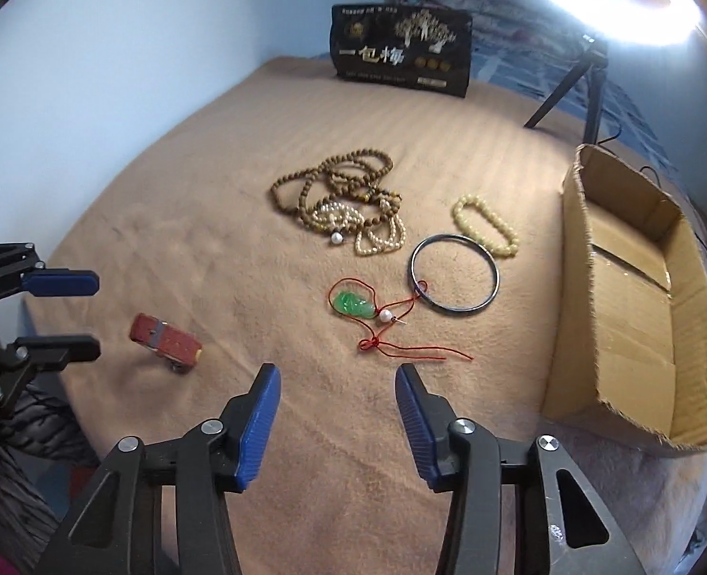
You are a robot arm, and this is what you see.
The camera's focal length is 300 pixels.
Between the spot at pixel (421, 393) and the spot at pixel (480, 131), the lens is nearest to the spot at pixel (421, 393).
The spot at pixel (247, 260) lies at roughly 23.8 centimetres from the camera.
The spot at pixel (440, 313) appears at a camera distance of 19.7 centimetres.
